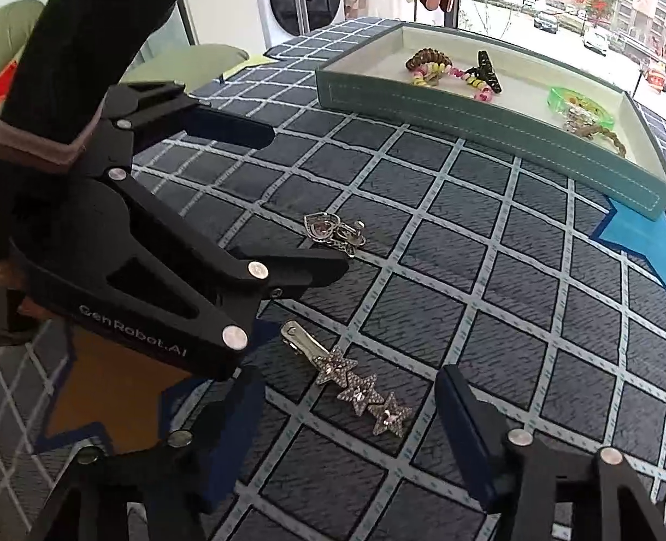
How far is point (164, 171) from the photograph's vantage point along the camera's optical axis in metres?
0.228

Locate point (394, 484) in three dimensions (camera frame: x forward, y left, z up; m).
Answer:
(0.102, -0.022, -0.077)

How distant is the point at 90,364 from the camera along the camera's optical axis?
0.457ft

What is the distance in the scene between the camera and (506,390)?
0.117 meters

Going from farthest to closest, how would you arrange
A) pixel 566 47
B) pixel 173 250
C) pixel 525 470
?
pixel 566 47 > pixel 173 250 > pixel 525 470

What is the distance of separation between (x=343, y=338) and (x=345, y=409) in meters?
0.030

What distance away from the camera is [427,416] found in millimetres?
116

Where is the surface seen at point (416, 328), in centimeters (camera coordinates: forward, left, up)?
(13.8, -3.5, -2.5)

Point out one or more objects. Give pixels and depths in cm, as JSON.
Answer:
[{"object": "silver star hair clip", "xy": [358, 388], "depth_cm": 11.9}]

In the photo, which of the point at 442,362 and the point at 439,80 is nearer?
the point at 442,362

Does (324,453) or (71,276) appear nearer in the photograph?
(71,276)

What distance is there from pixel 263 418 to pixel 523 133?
8.89 inches

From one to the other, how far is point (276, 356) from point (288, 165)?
0.423 feet

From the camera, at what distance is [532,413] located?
0.361 feet

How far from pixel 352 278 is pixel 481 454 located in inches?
4.02

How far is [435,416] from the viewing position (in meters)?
0.116

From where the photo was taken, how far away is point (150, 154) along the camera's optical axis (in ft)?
0.816

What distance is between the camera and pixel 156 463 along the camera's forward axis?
0.064 meters
